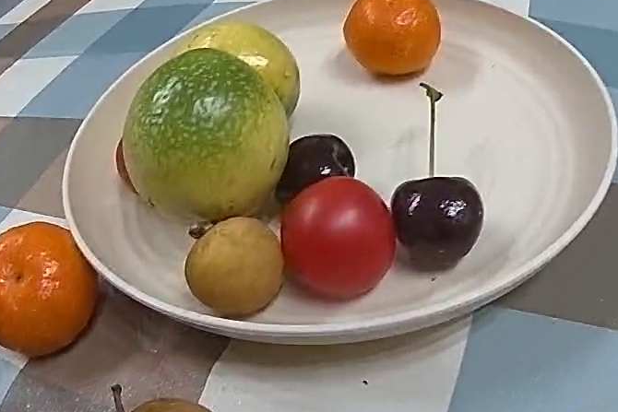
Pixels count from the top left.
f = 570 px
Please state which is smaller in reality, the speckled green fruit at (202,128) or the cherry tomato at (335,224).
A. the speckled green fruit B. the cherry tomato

B

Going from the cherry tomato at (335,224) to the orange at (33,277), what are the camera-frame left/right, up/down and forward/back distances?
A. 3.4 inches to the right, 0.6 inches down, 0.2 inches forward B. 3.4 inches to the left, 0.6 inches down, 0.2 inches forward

B

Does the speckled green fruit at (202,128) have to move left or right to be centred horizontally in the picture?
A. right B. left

A

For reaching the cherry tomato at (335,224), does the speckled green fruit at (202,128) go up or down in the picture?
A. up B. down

B

